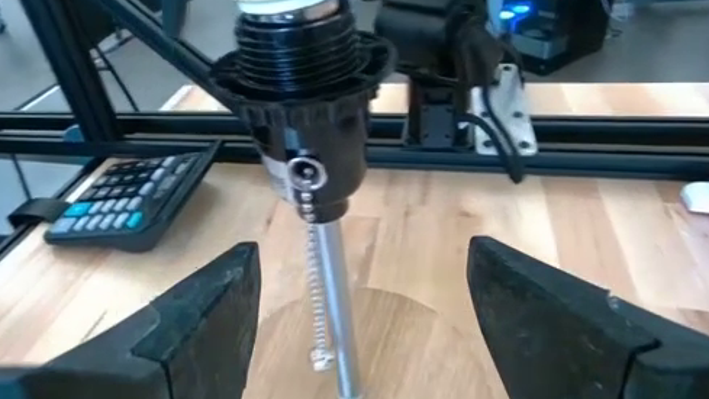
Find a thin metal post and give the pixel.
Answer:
(334,301)

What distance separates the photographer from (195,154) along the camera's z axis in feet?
1.368

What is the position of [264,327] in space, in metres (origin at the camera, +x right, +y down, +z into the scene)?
(-0.059, 0.082, 0.301)

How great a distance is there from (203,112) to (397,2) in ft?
0.863

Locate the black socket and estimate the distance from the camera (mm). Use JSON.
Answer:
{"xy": [300, 84], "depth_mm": 132}

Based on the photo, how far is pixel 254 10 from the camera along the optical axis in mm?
125

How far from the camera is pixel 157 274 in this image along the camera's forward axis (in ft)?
1.128

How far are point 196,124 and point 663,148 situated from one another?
0.432 meters

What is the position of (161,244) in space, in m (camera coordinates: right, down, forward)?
(-0.156, 0.036, 0.369)

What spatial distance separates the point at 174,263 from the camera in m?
0.352

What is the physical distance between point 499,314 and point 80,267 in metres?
0.359

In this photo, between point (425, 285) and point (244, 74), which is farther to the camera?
point (425, 285)

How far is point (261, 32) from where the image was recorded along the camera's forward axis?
0.417 feet

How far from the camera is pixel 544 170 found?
39.8cm

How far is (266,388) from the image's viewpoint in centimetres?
26.9

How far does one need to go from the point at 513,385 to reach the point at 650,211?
0.329 metres

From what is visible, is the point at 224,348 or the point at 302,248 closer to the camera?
the point at 224,348

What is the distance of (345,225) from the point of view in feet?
1.211
